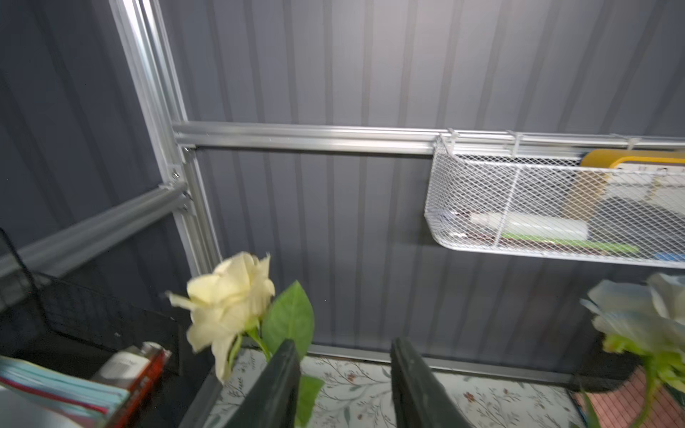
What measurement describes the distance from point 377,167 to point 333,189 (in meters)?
0.09

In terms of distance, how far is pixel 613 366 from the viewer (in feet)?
1.55

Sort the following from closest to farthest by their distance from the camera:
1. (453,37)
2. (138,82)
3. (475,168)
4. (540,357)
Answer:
(475,168) → (453,37) → (138,82) → (540,357)

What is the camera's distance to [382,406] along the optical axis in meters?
0.46

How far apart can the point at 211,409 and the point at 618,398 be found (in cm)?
76.7

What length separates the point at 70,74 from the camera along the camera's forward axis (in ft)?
0.91

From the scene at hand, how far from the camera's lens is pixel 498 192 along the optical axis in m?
0.28

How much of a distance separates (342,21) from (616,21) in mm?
335

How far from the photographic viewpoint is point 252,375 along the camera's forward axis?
520 millimetres

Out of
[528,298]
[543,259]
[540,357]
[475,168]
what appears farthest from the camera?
[540,357]

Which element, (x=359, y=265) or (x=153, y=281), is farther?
(x=359, y=265)

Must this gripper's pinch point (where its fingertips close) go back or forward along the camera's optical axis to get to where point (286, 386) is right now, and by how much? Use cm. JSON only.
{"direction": "back", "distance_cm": 1.9}

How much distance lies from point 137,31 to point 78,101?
0.413 ft

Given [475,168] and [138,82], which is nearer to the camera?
[475,168]

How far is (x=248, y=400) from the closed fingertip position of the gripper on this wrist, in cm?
4.0

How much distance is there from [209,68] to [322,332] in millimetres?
557

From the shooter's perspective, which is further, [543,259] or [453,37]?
[543,259]

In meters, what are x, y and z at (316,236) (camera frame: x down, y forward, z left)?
(0.043, 0.484, 0.050)

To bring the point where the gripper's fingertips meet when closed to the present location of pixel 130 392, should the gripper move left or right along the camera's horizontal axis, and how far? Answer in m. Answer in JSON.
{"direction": "left", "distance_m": 0.169}

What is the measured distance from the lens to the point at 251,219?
48.9 cm

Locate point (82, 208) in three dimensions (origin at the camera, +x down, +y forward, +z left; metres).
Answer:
(-0.006, 0.291, 0.316)

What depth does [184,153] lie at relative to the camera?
1.378 feet

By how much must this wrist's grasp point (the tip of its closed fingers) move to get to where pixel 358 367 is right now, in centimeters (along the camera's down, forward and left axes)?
(26.8, 43.4, -3.7)

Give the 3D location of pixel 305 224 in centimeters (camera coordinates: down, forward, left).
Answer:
(2.0, 47.6, 7.2)

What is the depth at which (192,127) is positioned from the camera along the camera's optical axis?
1.310 ft

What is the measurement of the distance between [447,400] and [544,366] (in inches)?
26.94

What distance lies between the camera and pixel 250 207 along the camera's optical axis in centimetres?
47.9
